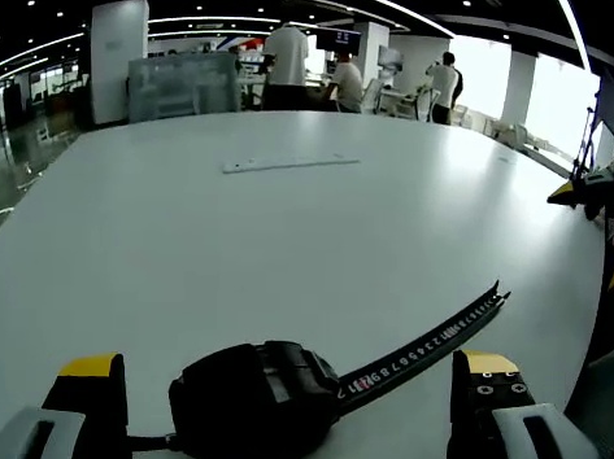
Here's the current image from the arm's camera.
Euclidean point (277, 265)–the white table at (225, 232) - 8.2 cm
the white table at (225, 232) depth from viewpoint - 31.6 cm
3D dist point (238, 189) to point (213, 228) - 10.9 cm
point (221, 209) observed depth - 35.7 cm
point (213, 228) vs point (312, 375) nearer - point (312, 375)
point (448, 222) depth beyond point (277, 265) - 11.6 cm
